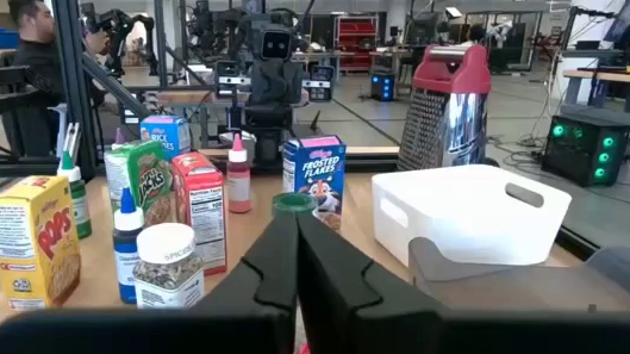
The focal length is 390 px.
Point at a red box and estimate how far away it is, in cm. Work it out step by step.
Position in the image: (198, 178)
Edges: (195, 153), (207, 274)
Size in pixels = √((207 - 195)² + (274 - 153)²) = 122 px
Physical size ≈ 13.7 cm
Distance = focal length · physical size / size in pixels = 390 · 13.7 / 122 = 43.8 cm
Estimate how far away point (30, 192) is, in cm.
35.1
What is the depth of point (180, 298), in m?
0.299
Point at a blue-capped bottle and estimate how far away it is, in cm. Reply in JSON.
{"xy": [129, 215], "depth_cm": 37.1}
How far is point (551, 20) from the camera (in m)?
4.415
